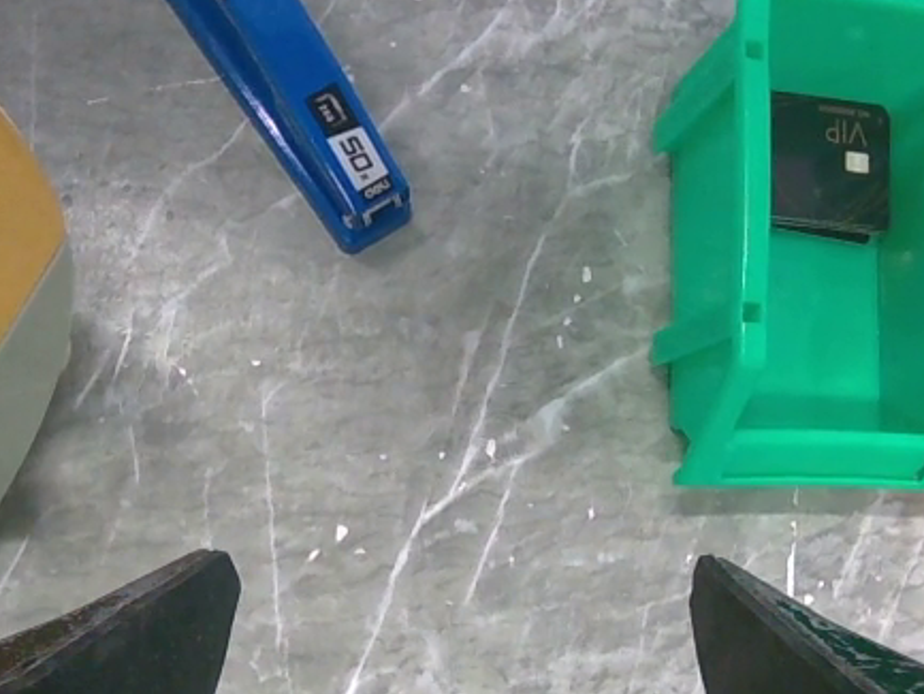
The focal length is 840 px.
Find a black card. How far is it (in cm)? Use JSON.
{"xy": [829, 142], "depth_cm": 35.6}
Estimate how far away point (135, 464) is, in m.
0.306
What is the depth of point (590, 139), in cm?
34.8
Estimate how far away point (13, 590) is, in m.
0.295
